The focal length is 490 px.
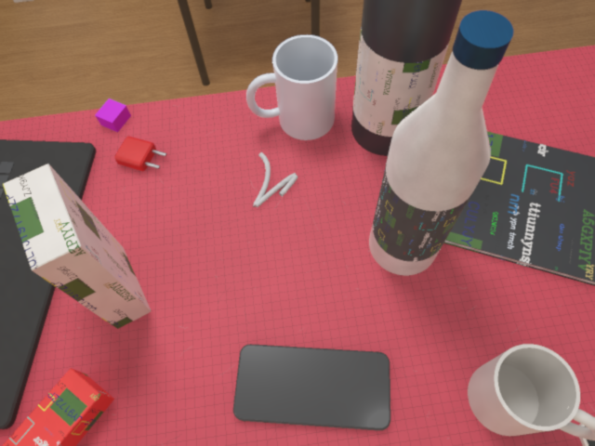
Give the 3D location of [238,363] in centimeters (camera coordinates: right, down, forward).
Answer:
(-5.9, 14.1, 48.8)

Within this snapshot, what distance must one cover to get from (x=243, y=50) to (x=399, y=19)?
4.693 ft

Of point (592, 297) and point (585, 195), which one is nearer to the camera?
point (592, 297)

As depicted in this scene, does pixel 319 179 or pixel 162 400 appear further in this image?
pixel 319 179

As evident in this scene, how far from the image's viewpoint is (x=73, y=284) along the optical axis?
40.3cm

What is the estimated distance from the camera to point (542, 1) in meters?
1.807

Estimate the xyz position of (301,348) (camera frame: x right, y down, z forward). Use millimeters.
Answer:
(4, 127, 491)

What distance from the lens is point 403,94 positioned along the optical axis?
50.0cm

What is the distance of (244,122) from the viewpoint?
63.1 centimetres

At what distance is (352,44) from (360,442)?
1.547 meters

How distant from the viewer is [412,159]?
0.362 meters

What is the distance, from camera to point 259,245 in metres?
0.552

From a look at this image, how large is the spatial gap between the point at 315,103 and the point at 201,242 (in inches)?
8.09

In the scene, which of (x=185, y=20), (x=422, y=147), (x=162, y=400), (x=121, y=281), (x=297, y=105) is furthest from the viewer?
(x=185, y=20)

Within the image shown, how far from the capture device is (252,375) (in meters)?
0.481

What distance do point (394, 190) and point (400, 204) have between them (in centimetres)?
1.4

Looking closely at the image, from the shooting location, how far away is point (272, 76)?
1.796ft
